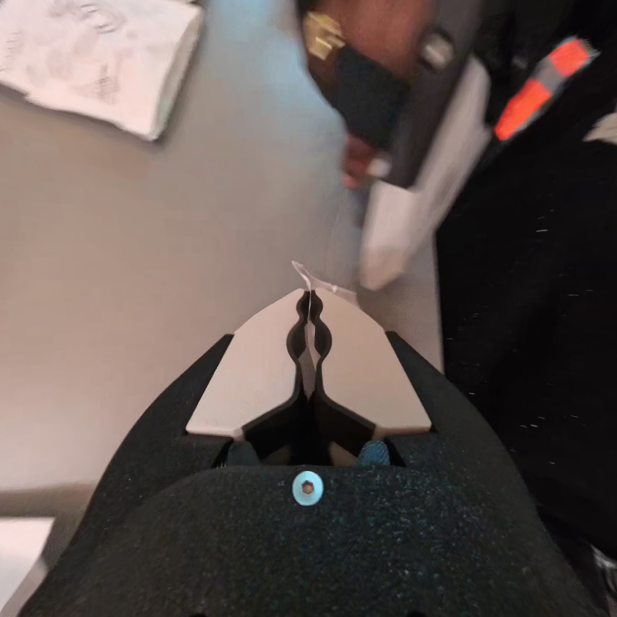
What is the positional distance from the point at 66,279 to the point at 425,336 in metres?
0.257

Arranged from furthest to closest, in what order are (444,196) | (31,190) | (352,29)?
(31,190) → (444,196) → (352,29)

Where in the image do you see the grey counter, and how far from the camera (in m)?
[133,233], 0.167 m

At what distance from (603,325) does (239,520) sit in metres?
0.219

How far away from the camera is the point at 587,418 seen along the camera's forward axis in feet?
0.515

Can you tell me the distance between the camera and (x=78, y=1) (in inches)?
6.89

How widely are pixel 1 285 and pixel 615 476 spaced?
357mm

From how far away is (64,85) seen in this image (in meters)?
0.165

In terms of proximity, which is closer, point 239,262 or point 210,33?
point 239,262

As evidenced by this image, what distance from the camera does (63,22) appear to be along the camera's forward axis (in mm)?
169

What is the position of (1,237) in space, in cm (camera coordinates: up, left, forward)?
(3.9, 17.0, 14.3)

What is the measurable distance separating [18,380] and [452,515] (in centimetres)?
19.3

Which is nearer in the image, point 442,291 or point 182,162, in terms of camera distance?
point 182,162

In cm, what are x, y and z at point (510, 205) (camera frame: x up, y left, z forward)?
(8.4, -16.5, 21.1)

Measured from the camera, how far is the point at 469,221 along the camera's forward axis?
237mm

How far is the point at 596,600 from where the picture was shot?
23.4 cm

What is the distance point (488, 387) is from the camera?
201mm

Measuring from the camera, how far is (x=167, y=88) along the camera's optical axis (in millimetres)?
190
